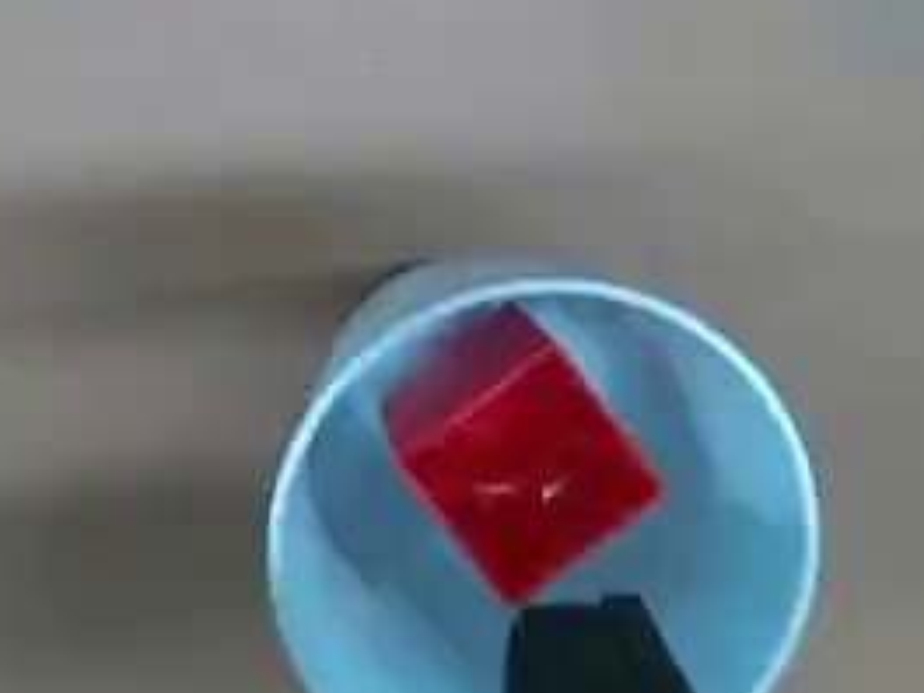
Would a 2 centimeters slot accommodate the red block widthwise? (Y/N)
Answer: N
